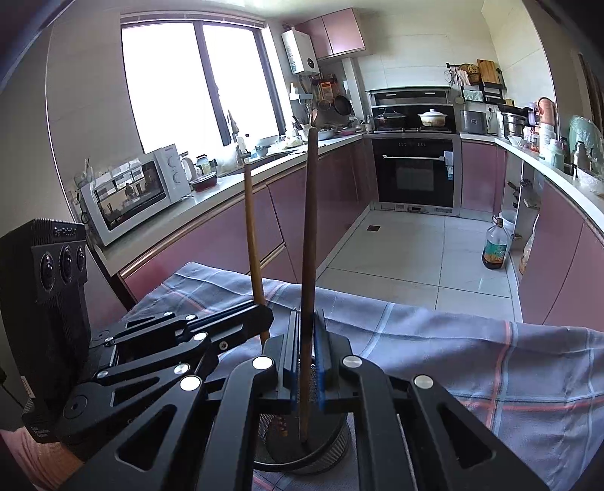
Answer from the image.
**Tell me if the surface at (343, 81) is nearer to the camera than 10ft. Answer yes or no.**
Yes.

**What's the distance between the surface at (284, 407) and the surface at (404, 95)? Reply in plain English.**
distance from the surface at (284, 407) to the surface at (404, 95) is roughly 8.6ft

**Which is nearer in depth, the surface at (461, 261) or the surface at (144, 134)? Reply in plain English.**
In the comparison between the surface at (461, 261) and the surface at (144, 134), the closer to the camera is the surface at (144, 134).

